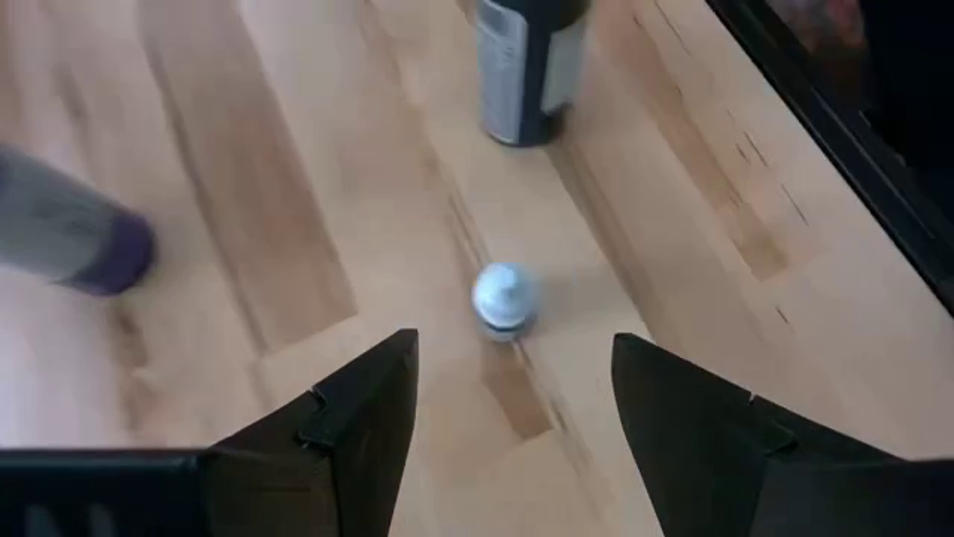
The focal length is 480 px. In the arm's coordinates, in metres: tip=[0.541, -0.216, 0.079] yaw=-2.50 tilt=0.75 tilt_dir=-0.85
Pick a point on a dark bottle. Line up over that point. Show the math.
Dark bottle: at (531, 67)
Going straight down, the gripper lands at: (524, 395)
Offset right in the image ≈ 0.005 m
Offset up in the image ≈ 0.086 m
Image right, in the arm's axes = (cos(yaw), sin(yaw)) = (cos(-2.50), sin(-2.50)) = (-0.801, -0.598)
Image up, in the arm's axes = (-sin(yaw), cos(yaw)) = (0.598, -0.801)
Move = offset right * image right + offset up * image up = 0.005 * (-0.801, -0.598) + 0.086 * (0.598, -0.801) = (0.047, -0.072) m
Target = tip + move = (0.541, -0.216) + (0.047, -0.072) = (0.588, -0.288) m
Distance to move = sqrt(0.047^2 + (-0.072)^2) = 0.086 m
Already lined up (within 0.02 m)? 0.086 >= 0.02, so no
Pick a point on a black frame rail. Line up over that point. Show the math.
Black frame rail: at (835, 134)
Going straight down, the gripper lands at: (524, 395)
Offset right in the image ≈ 0.122 m
Offset up in the image ≈ 0.093 m
Image right, in the arm's axes = (cos(yaw), sin(yaw)) = (cos(-2.50), sin(-2.50)) = (-0.801, -0.598)
Image up, in the arm's axes = (-sin(yaw), cos(yaw)) = (0.598, -0.801)
Move = offset right * image right + offset up * image up = 0.122 * (-0.801, -0.598) + 0.093 * (0.598, -0.801) = (-0.042, -0.147) m
Target = tip + move = (0.541, -0.216) + (-0.042, -0.147) = (0.499, -0.363) m
Distance to move = sqrt((-0.042)^2 + (-0.147)^2) = 0.153 m
Already lined up (within 0.02 m)? 0.153 >= 0.02, so no
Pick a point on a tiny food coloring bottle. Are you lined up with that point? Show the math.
Tiny food coloring bottle: at (501, 299)
Going straight down, the gripper lands at: (524, 395)
Offset right in the image ≈ -0.005 m
Offset up in the image ≈ 0.018 m
Image right, in the arm's axes = (cos(yaw), sin(yaw)) = (cos(-2.50), sin(-2.50)) = (-0.801, -0.598)
Image up, in the arm's axes = (-sin(yaw), cos(yaw)) = (0.598, -0.801)
Move = offset right * image right + offset up * image up = -0.005 * (-0.801, -0.598) + 0.018 * (0.598, -0.801) = (0.015, -0.011) m
Target = tip + move = (0.541, -0.216) + (0.015, -0.011) = (0.556, -0.227) m
Distance to move = sqrt(0.015^2 + (-0.011)^2) = 0.019 m
Lined up (within 0.02 m)? 0.019 < 0.02, so yes
